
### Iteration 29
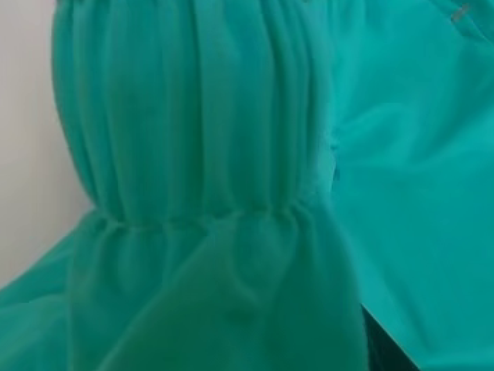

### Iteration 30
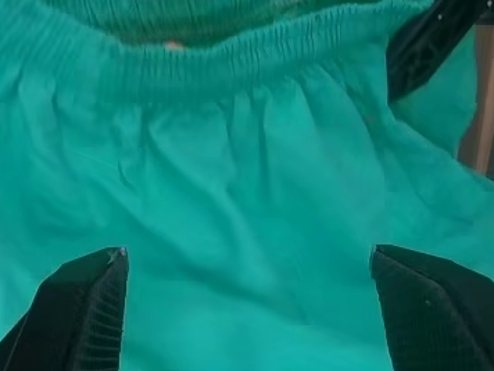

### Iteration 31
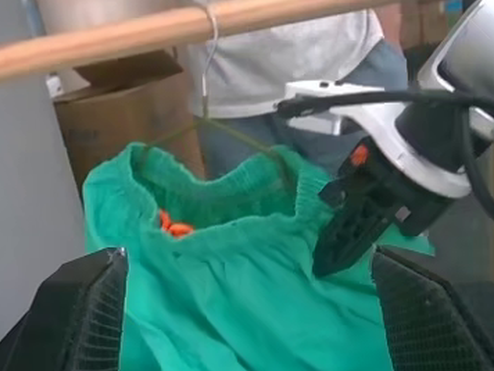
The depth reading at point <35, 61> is 18.0 inches.
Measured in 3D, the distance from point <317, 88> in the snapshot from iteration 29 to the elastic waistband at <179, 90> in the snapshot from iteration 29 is 0.8 inches.
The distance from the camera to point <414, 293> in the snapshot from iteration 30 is 3.5 inches.
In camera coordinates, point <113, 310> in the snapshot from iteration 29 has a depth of 2.6 inches.
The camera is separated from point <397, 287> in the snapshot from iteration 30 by 3.8 inches.
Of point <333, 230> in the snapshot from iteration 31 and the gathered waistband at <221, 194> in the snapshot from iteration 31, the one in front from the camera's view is point <333, 230> in the snapshot from iteration 31.
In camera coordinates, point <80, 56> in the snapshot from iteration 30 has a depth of 7.3 inches.
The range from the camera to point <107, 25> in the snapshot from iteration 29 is 2.7 inches.
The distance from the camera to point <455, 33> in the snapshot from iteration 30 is 9.9 inches.
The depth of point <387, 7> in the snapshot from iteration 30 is 8.4 inches.
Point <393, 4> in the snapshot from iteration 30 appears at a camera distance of 8.4 inches.
